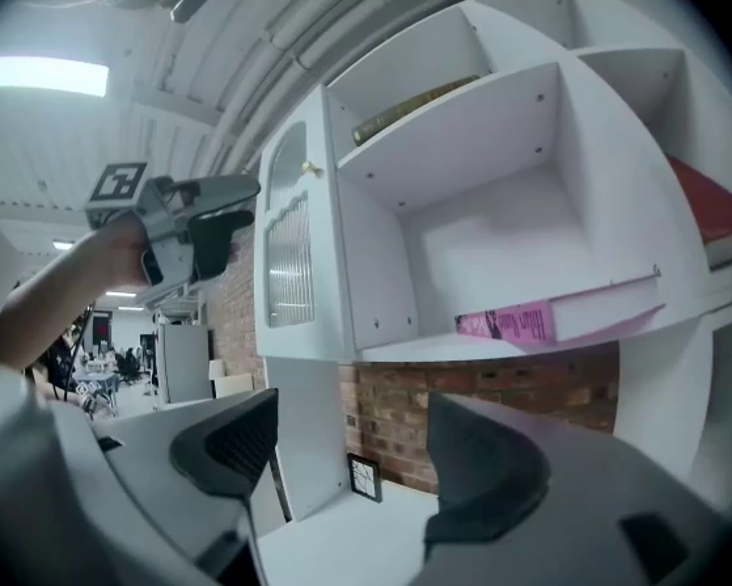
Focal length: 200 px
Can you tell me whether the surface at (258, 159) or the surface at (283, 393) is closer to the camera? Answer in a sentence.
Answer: The surface at (283, 393) sits closer.
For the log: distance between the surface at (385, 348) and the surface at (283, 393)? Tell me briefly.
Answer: Just about 34.0 centimeters.
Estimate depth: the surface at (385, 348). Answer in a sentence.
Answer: That's 25.8 centimeters.
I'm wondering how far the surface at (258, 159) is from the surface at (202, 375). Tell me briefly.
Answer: approx 221.4 centimeters
